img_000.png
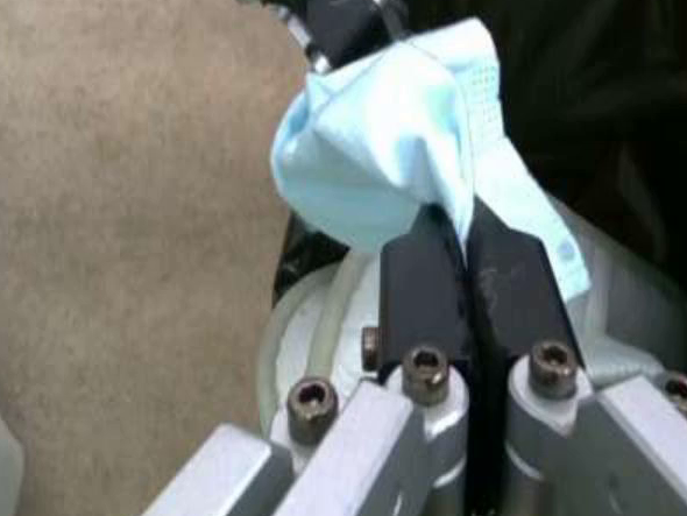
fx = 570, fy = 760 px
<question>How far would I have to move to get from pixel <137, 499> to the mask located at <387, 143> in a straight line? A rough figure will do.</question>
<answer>0.36m.</answer>
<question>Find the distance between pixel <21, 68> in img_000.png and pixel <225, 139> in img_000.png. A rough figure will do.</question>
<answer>0.21m.</answer>
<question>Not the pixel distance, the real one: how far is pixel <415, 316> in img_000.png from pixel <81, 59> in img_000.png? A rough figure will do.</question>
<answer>0.57m.</answer>
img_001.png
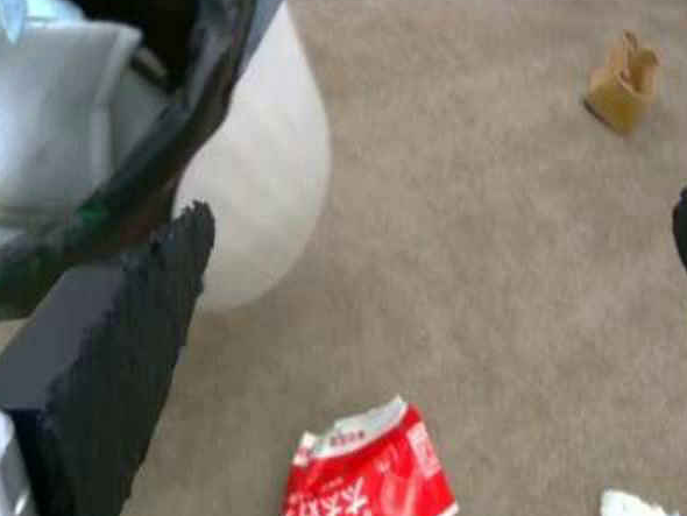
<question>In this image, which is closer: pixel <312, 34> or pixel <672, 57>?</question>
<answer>Pixel <312, 34>.</answer>
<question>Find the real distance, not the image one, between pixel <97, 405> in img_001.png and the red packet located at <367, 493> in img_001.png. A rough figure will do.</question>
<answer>0.45m.</answer>
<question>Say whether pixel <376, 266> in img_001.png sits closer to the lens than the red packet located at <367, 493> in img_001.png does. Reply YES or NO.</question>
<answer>NO.</answer>
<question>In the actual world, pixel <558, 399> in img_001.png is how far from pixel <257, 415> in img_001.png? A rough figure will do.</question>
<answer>0.34m.</answer>
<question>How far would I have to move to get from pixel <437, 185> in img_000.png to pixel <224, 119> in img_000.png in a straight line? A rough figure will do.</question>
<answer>0.46m.</answer>
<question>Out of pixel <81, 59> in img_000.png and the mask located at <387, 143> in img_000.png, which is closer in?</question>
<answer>The mask located at <387, 143> in img_000.png.</answer>
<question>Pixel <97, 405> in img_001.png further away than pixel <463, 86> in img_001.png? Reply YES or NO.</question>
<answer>NO.</answer>
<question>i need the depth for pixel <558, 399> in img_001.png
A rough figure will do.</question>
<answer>0.63m.</answer>
